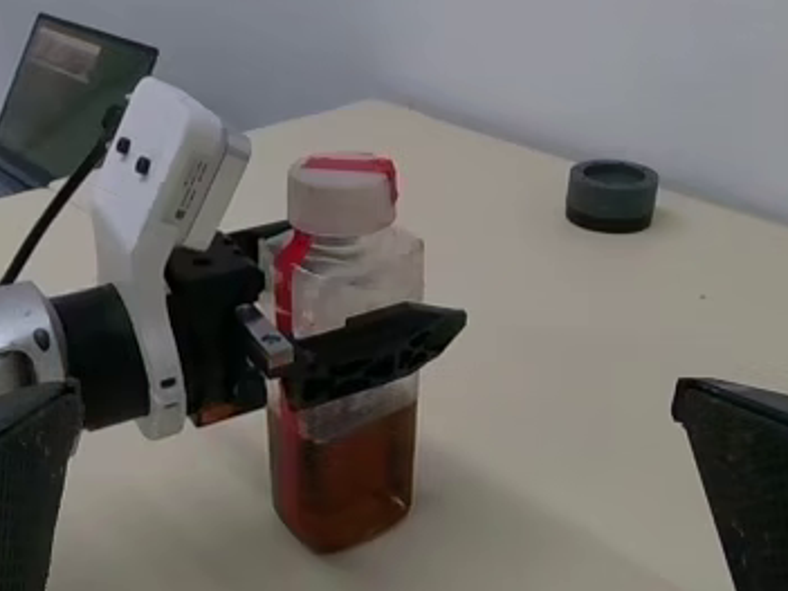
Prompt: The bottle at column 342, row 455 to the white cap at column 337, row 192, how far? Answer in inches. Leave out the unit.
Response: 4.1

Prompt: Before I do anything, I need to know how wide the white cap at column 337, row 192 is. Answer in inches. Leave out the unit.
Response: 1.4

